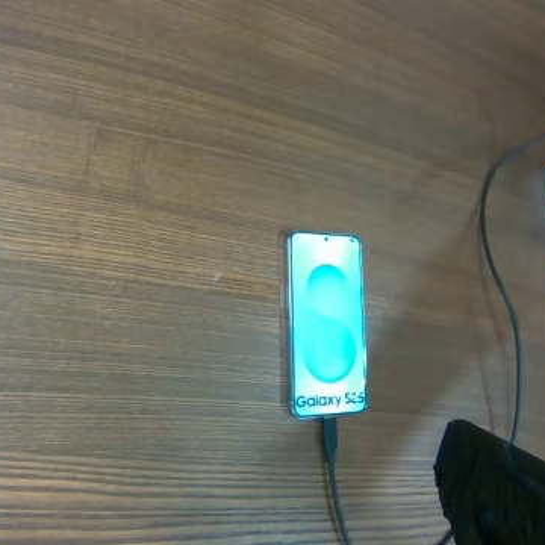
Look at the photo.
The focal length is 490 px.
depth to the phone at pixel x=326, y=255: 40 cm
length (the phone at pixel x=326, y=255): 14 cm
